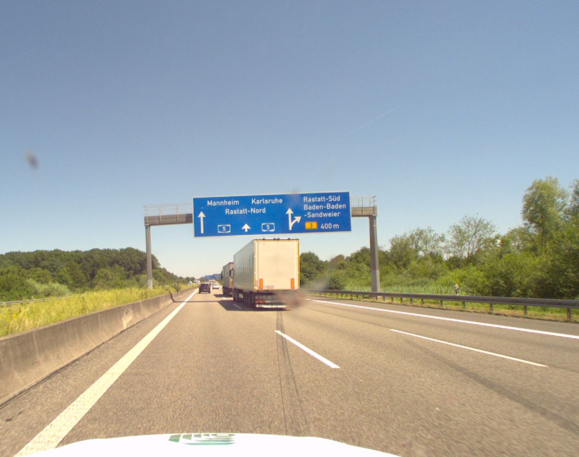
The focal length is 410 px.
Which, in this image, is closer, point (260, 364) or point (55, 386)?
point (55, 386)

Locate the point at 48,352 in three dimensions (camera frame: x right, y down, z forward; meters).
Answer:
(-4.22, 2.11, 6.23)

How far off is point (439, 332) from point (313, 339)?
4.20m

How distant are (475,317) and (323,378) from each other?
1402 centimetres

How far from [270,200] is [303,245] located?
14.0 metres

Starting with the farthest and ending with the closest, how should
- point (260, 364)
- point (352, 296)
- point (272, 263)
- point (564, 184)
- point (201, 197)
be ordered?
point (564, 184)
point (352, 296)
point (201, 197)
point (272, 263)
point (260, 364)

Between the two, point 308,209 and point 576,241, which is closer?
point 576,241

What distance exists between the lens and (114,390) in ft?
17.3

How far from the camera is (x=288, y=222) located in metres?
35.8

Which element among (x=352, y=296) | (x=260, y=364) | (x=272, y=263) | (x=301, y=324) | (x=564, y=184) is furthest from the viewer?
(x=564, y=184)

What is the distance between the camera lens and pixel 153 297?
2185 cm

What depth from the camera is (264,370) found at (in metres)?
6.88

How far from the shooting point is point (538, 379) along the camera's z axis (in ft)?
23.0

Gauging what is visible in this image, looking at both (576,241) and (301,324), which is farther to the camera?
(576,241)

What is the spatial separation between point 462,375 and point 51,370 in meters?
6.74

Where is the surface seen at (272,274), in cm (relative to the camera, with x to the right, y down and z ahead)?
(-106, 242, 2174)

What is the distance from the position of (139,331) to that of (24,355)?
7.11m

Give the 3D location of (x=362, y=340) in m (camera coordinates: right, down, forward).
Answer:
(1.79, 2.90, 11.02)

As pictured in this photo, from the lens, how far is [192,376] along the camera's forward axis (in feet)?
20.4

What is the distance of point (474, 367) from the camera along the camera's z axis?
25.7 feet

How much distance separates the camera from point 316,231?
36.2m

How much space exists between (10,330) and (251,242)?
61.2 ft

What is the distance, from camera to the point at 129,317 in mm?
13971
